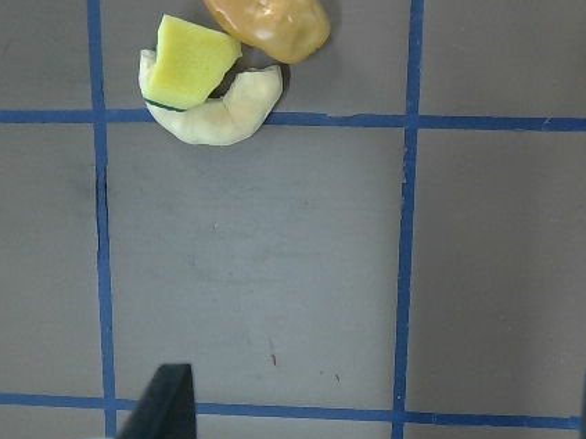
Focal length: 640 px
the wedge at (190, 58) depth (from camera) (meters):
0.433
Euclidean distance the surface at (359, 283) to the wedge at (190, 58) (meters):
0.205
the surface at (528, 29) / the surface at (272, 111) distance (meters):
0.196
3D dist the surface at (114, 247) to the surface at (31, 89) (meters):
0.134
the surface at (272, 111) observed depth (meters):
0.482
the surface at (114, 247) camera range (meters):
0.512
